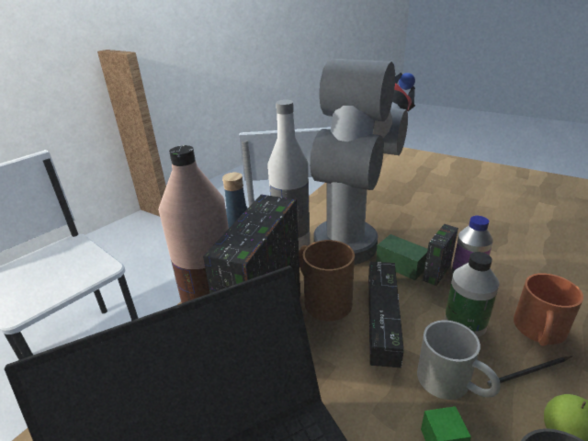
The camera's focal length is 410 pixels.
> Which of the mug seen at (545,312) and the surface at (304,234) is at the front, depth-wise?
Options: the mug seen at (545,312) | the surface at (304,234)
the mug seen at (545,312)
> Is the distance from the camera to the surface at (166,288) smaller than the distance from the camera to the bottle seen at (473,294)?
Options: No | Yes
No
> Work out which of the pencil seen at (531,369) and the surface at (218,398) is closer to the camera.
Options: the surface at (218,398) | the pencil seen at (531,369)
the surface at (218,398)
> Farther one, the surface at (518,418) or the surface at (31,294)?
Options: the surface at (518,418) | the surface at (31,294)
the surface at (31,294)
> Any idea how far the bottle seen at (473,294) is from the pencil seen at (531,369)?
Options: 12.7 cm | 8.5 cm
12.7 cm
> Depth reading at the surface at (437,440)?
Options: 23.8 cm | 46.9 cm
46.9 cm
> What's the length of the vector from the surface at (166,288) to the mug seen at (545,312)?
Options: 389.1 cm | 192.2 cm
192.2 cm
